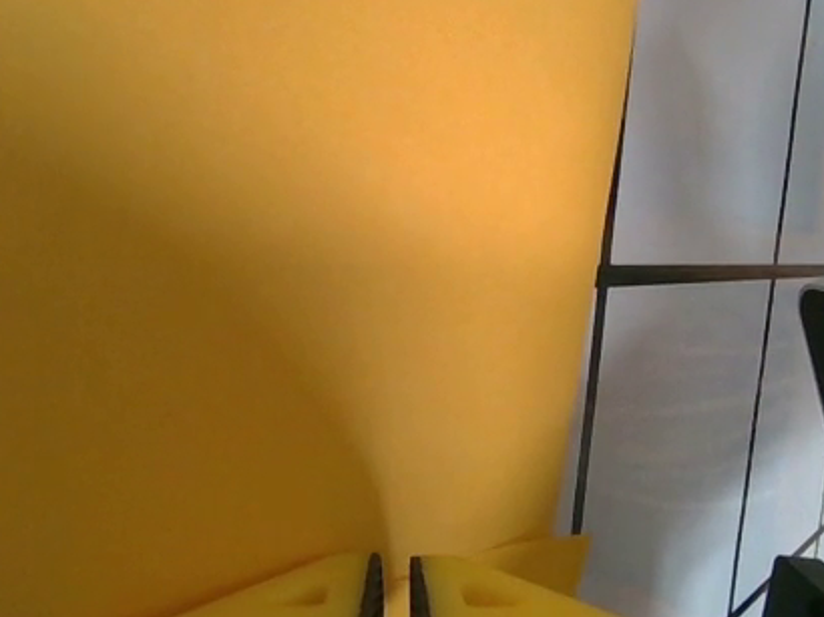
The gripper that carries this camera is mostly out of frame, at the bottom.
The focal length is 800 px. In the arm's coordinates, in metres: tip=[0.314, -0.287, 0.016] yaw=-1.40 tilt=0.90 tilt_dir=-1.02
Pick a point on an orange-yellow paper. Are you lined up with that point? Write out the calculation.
Orange-yellow paper: at (296, 79)
Where the gripper would land if lowered straight down: (349, 568)
Gap right in the picture ≈ -0.008 m
Gap up in the picture ≈ 0.058 m
Picture right, in the arm's axes = (cos(yaw), sin(yaw)) = (cos(-1.40), sin(-1.40)) = (0.170, -0.985)
Picture up, in the arm's axes = (-sin(yaw), cos(yaw)) = (0.985, 0.170)
Move = gap right × picture right + gap up × picture up = -0.008 × (0.170, -0.985) + 0.058 × (0.985, 0.170) = (0.056, 0.018) m
Goal = tip + move = (0.314, -0.287) + (0.056, 0.018) = (0.370, -0.269) m
Length of the move = √(0.056² + 0.018²) = 0.059 m
Lined up (within 0.02 m)? 0.059 ≥ 0.02, so no
